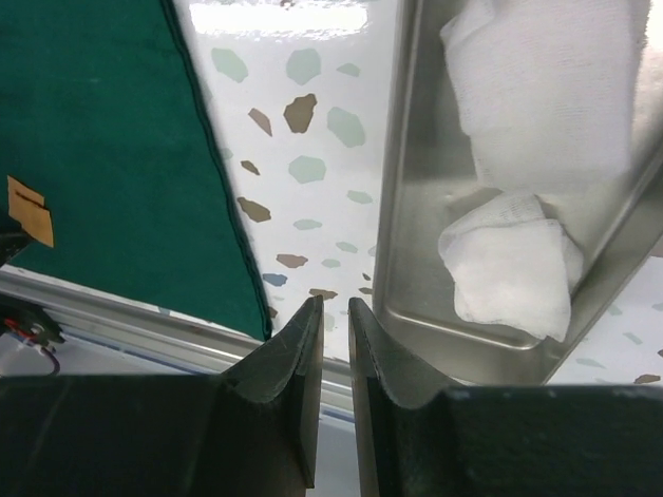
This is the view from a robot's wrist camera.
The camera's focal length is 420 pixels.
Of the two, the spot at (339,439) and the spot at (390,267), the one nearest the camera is the spot at (390,267).
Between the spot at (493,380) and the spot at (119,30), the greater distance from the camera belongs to the spot at (493,380).
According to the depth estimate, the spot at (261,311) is 29.0 centimeters from the camera.
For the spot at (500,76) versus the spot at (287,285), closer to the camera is the spot at (500,76).
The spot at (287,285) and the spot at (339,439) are 24.5 centimeters apart.
